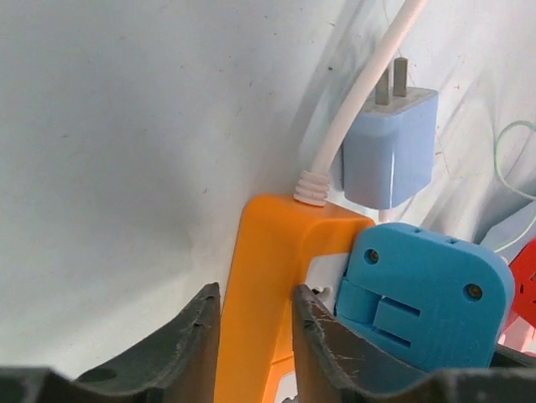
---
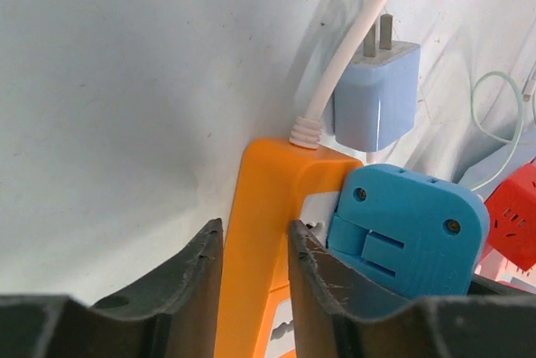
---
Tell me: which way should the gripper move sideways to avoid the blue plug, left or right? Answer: Left
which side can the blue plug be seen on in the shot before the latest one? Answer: Right
